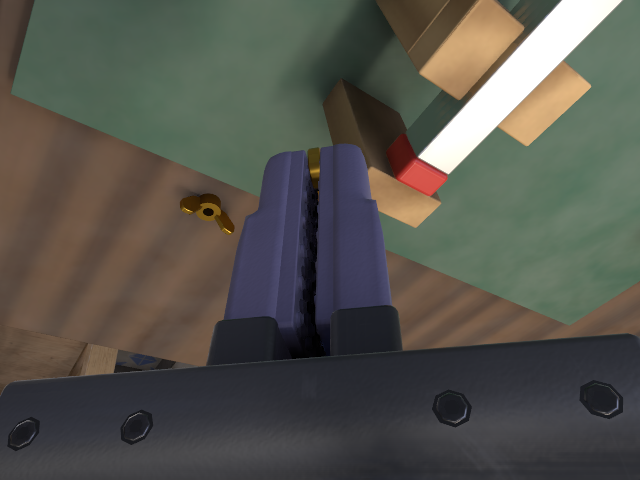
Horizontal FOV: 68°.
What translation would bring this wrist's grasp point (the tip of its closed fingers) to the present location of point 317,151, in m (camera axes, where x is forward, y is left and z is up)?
(-0.012, 0.002, 0.012)

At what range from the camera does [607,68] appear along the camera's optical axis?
251 mm

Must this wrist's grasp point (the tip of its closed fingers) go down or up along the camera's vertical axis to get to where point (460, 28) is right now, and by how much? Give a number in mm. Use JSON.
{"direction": "up", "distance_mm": 56}

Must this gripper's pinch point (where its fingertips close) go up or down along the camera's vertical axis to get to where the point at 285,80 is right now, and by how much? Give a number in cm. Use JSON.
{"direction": "up", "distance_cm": 6.8}

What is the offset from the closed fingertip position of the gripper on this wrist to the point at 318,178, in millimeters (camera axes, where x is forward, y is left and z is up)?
(-13, 2, 5)

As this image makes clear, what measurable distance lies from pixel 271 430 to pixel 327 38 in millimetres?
199

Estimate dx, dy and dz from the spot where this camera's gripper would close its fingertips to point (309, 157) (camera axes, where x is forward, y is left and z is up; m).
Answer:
(-0.013, 0.004, 0.010)

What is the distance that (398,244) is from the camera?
12.95 inches

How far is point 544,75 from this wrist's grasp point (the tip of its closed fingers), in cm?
9.3

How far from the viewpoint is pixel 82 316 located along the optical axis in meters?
0.359

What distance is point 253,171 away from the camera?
0.269m

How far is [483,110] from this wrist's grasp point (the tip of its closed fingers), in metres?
0.077

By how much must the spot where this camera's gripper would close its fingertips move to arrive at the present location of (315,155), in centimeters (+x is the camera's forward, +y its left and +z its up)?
(-1.3, 0.3, 1.1)

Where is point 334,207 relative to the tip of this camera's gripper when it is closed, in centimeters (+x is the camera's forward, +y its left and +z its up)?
(-3.1, -0.1, -0.3)

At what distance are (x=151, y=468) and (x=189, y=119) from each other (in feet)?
0.677

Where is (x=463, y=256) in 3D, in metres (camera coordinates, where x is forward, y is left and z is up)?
(0.347, -0.106, -0.012)

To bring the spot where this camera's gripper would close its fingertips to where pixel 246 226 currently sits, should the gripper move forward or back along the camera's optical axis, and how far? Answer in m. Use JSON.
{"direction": "back", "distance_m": 0.030}

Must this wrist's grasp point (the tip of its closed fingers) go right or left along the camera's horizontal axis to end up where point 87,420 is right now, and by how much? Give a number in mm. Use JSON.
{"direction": "left", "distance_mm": 35}

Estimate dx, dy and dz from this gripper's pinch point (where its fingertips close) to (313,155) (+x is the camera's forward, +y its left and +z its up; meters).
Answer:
(-0.013, 0.003, 0.011)
